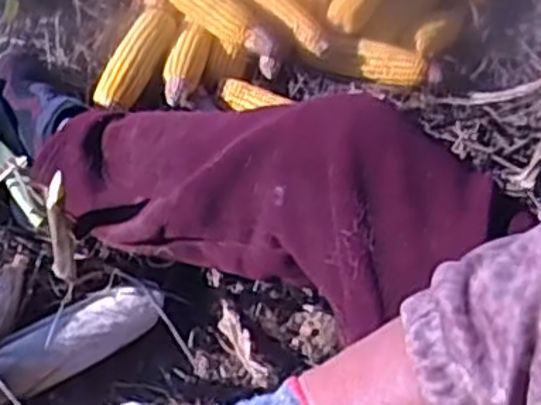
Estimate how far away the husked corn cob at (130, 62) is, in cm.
104.8
